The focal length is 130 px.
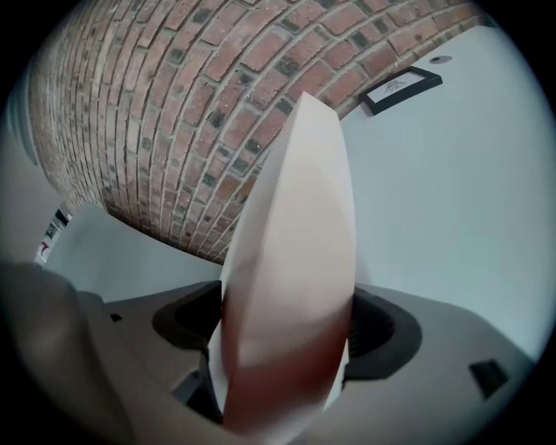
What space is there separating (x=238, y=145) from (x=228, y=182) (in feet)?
0.392

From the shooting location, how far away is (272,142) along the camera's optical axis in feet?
0.988

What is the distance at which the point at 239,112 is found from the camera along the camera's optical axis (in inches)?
9.59

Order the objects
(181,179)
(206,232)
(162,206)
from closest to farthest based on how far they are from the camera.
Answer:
(181,179) < (162,206) < (206,232)

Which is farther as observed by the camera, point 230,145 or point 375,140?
point 230,145

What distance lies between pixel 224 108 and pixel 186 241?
0.654 metres

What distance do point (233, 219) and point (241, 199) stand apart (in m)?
0.112

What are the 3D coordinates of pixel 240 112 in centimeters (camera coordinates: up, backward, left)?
(24.6, -24.4, 8.6)

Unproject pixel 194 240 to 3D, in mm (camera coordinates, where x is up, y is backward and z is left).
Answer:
(-105, -617, 440)

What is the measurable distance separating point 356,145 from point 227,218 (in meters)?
0.477

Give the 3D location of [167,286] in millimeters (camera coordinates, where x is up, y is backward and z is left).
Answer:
(-293, -441, 490)

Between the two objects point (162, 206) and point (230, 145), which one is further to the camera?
point (162, 206)

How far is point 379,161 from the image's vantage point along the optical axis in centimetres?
15.5

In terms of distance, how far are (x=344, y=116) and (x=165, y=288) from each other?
872mm

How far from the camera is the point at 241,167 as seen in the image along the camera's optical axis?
34.9cm

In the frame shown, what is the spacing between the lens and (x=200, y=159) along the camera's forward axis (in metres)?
0.321

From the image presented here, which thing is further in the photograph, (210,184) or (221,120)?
(210,184)

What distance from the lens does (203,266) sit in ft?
1.973

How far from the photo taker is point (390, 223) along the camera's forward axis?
0.127 metres

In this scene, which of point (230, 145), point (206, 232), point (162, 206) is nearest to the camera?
point (230, 145)

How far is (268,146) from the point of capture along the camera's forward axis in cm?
30.9

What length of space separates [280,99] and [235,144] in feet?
0.499

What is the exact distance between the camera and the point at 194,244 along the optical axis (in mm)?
646
